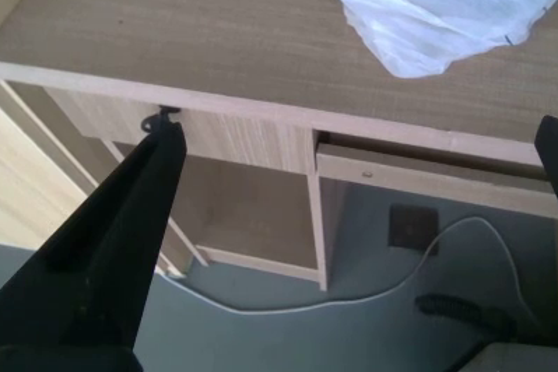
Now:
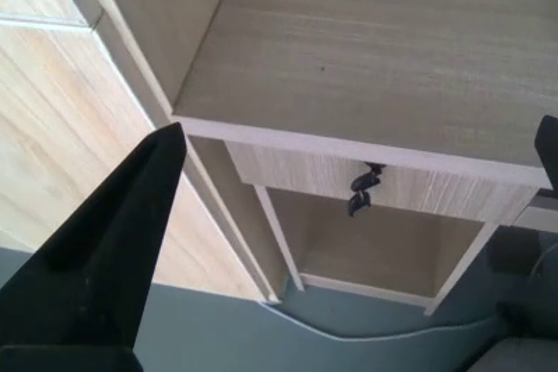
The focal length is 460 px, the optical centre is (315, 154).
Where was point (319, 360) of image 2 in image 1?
[217, 331]
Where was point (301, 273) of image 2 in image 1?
[197, 245]
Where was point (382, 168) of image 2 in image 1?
[177, 112]
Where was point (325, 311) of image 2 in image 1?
[227, 285]
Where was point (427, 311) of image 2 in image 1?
[321, 285]
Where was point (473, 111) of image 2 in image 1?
[240, 57]
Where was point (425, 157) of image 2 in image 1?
[190, 95]
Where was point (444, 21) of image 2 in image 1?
out of view
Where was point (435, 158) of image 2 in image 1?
[198, 96]
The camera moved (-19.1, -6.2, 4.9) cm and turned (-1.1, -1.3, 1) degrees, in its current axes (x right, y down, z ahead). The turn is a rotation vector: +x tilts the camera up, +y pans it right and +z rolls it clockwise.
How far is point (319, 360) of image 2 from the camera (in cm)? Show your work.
Match in image 1: (217, 331)
Lens distortion: small
Corrected for the turn = (217, 331) rotated by (1.1, 1.3, -1) degrees = (232, 322)
Shift in x = 232 - 319 = -87 px
Pixels from centre = 232 - 315 = -83 px
Depth = (focal length * move right - pixels from centre * move ahead) / shift = (460 * (-19.1) - (-83) * 4.9) / (-87) = (-8786 - (-406.7)) / (-87) = -8379.3 / (-87) = 96.3 cm
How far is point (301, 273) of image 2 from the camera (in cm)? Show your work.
Match in image 1: (197, 245)
Lens distortion: small
Corrected for the turn = (197, 245) rotated by (1.1, 1.3, -1) degrees = (210, 237)
Shift in x = 210 - 301 = -91 px
Pixels from centre = 210 - 315 = -105 px
Depth = (focal length * move right - pixels from centre * move ahead) / shift = (460 * (-19.1) - (-105) * 4.9) / (-91) = (-8786 - (-514.5)) / (-91) = -8271.5 / (-91) = 90.9 cm
